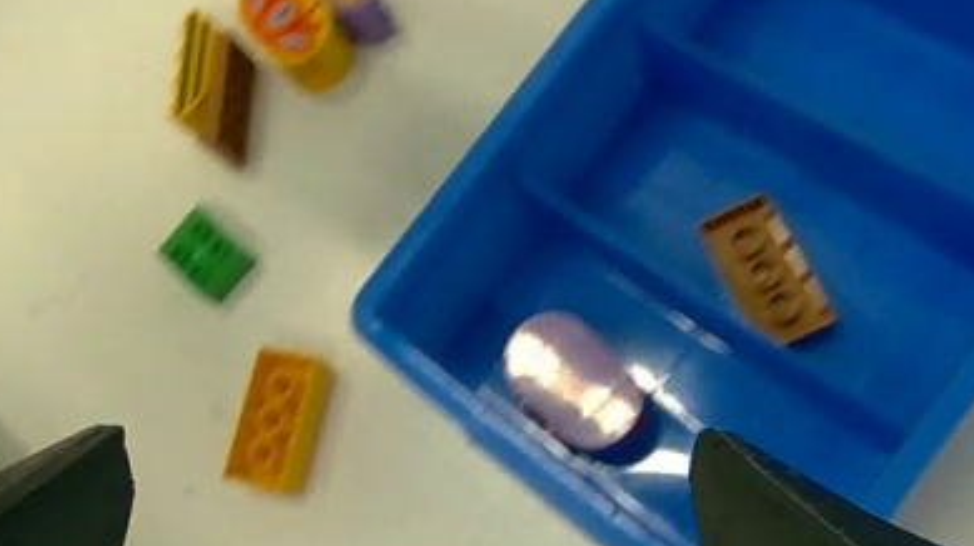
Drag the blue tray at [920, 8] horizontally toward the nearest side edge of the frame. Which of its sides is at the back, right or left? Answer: Left
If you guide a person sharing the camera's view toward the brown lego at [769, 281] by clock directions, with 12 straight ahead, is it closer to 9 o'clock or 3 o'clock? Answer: 3 o'clock
